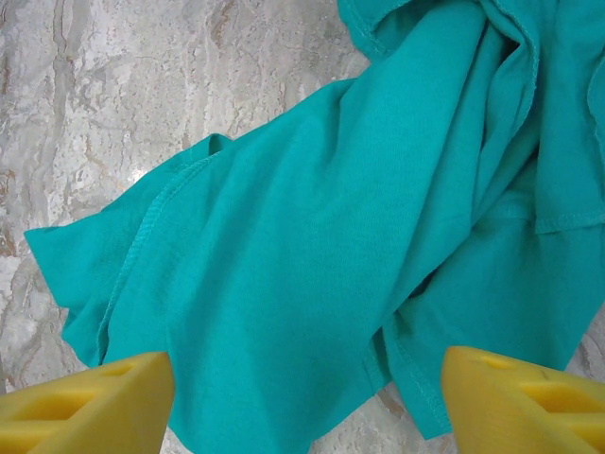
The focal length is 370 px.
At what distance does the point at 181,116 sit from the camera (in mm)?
217

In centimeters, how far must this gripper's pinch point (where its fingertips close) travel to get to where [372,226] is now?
7.0

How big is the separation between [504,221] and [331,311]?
0.319ft

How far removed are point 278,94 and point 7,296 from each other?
193 millimetres

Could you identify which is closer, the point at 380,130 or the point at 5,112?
the point at 380,130

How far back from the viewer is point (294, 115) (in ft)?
0.543

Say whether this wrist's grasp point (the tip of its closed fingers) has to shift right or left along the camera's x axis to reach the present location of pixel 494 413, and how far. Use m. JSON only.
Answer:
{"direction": "right", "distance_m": 0.035}

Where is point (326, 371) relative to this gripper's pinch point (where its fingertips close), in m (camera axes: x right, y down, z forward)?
(0.009, 0.025, 0.062)

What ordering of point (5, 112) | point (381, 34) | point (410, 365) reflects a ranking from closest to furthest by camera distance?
point (410, 365)
point (381, 34)
point (5, 112)

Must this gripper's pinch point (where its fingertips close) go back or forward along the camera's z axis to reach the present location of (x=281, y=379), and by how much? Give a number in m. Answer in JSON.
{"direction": "forward", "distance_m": 0.059}

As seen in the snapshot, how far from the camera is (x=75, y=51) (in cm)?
22.9

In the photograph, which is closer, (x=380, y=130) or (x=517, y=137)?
(x=380, y=130)

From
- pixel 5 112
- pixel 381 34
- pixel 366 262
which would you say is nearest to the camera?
pixel 366 262

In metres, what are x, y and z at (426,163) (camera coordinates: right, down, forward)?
(0.050, -0.026, 0.149)

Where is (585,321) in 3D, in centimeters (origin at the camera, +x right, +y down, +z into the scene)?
(12.9, 4.3, 16.7)

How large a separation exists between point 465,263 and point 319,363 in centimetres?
8.2

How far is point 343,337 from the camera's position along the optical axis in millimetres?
151

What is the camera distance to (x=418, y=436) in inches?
7.16

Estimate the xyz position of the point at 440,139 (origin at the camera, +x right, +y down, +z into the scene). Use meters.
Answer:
(0.056, -0.036, 0.151)

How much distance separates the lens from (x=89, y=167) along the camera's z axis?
8.51 inches

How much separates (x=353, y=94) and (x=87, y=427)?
15.7 centimetres

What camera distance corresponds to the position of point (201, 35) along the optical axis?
225mm

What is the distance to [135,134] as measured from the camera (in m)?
0.218

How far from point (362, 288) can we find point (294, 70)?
13.9 cm

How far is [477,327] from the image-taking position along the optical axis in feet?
0.564

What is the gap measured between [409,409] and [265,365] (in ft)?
0.247
